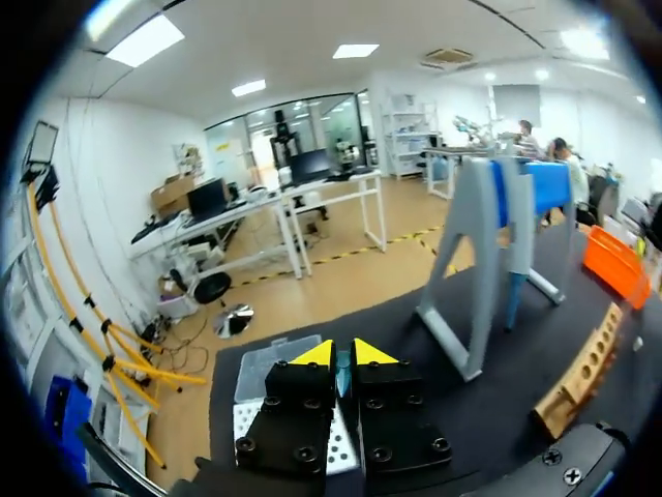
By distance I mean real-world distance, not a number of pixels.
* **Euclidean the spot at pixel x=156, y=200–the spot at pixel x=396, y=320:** 3.00 meters.
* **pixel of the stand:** x=486, y=250
